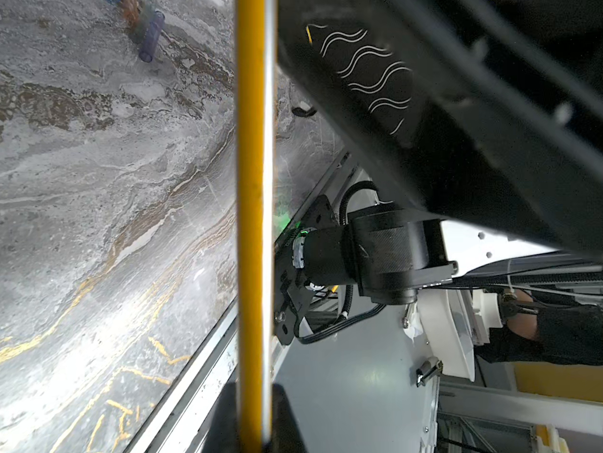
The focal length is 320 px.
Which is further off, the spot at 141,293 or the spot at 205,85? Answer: the spot at 205,85
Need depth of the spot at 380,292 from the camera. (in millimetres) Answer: about 316 mm
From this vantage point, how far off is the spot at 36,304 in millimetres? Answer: about 161 mm
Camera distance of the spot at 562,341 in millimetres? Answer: about 1266 mm
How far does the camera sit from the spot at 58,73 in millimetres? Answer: about 185 mm
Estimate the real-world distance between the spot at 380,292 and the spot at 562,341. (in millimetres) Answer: about 1297 mm
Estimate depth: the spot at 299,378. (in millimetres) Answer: about 352 mm
